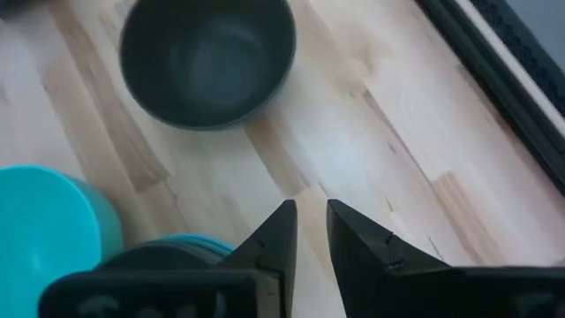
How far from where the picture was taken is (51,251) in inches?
11.09

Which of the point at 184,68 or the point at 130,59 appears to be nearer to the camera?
the point at 130,59

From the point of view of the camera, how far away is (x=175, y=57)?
0.287 metres

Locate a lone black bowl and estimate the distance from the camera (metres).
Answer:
[207, 56], 0.303 metres

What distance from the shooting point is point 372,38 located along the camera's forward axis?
302mm

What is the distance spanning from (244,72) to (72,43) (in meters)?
0.212

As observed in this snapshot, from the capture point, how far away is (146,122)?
1.010 ft

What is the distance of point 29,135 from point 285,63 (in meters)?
0.301

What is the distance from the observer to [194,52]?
0.299 meters

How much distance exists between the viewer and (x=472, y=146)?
279mm

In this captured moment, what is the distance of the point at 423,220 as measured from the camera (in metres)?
0.273

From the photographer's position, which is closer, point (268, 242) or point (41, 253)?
point (268, 242)

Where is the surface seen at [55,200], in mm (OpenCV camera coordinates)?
(-224, 39, 276)

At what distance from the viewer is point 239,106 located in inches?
11.30

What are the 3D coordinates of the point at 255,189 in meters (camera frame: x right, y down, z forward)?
(-0.029, 0.029, 0.289)

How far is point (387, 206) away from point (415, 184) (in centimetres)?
3.5

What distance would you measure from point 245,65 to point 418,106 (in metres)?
0.181

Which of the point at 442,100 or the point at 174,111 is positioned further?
the point at 442,100
